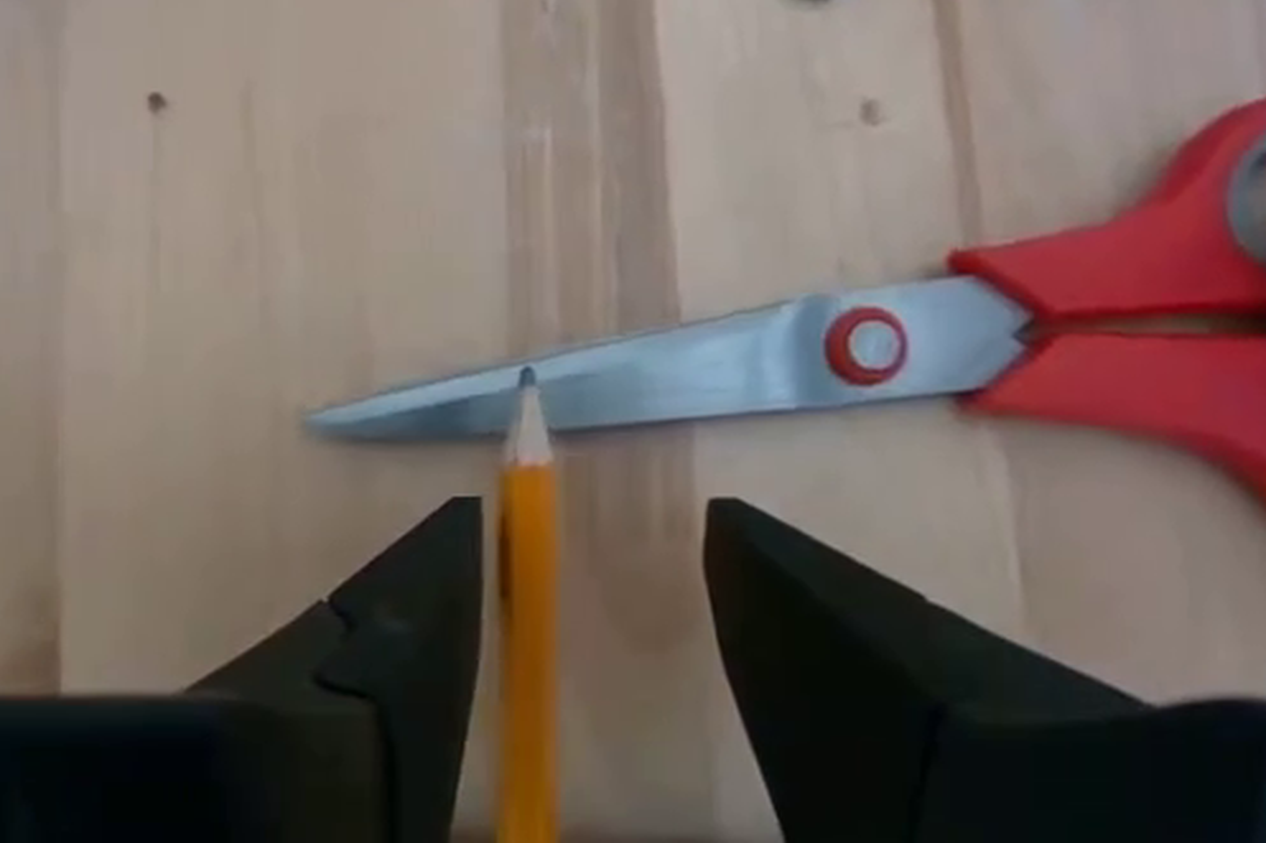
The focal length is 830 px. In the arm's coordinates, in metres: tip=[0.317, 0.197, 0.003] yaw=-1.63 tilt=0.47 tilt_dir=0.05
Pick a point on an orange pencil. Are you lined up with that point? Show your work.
Orange pencil: pixel (531, 592)
Where the gripper would land: (591, 527)
Offset right in the image ≈ -0.009 m
Offset up in the image ≈ -0.009 m
Image right, in the arm's axes = (cos(yaw), sin(yaw)) = (cos(-1.63), sin(-1.63)) = (-0.059, -0.998)
Image up, in the arm's axes = (-sin(yaw), cos(yaw)) = (0.998, -0.059)
Move = offset right · image right + offset up · image up = -0.009 · (-0.059, -0.998) + (-0.009) · (0.998, -0.059) = (-0.008, 0.010) m
New position = tip + move = (0.317, 0.197) + (-0.008, 0.010) = (0.309, 0.207) m
Length of the move = √((-0.008)² + 0.010²) = 0.013 m
Lined up (within 0.02 m)? 0.013 < 0.02, so yes
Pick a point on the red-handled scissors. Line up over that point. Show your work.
Red-handled scissors: pixel (1020, 362)
Where the gripper would land: (591, 527)
Offset right in the image ≈ 0.059 m
Offset up in the image ≈ 0.023 m
Image right, in the arm's axes = (cos(yaw), sin(yaw)) = (cos(-1.63), sin(-1.63)) = (-0.059, -0.998)
Image up, in the arm's axes = (-sin(yaw), cos(yaw)) = (0.998, -0.059)
Move = offset right · image right + offset up · image up = 0.059 · (-0.059, -0.998) + 0.023 · (0.998, -0.059) = (0.019, -0.060) m
New position = tip + move = (0.317, 0.197) + (0.019, -0.060) = (0.336, 0.137) m
Length of the move = √(0.019² + (-0.060)²) = 0.063 m
Lined up to begin with (within 0.02 m)? 0.063 ≥ 0.02, so no
